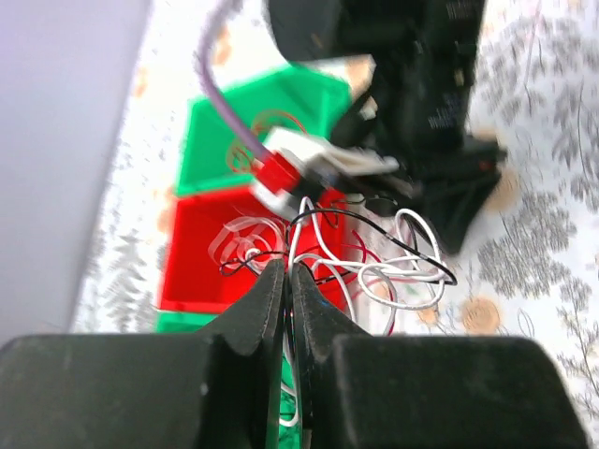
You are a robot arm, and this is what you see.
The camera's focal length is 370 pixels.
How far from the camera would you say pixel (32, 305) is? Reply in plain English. Pixel (32, 305) lies at roughly 543 mm from the camera.
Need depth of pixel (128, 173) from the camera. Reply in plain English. The range from the camera to pixel (128, 173) is 611 mm.
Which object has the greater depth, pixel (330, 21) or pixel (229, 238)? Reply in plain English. Of pixel (330, 21) and pixel (229, 238), the more distant from the viewpoint is pixel (229, 238).
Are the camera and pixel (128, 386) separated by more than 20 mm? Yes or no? Yes
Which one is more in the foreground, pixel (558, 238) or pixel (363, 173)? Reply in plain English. Pixel (558, 238) and pixel (363, 173) differ in depth, and the closer of them is pixel (363, 173).
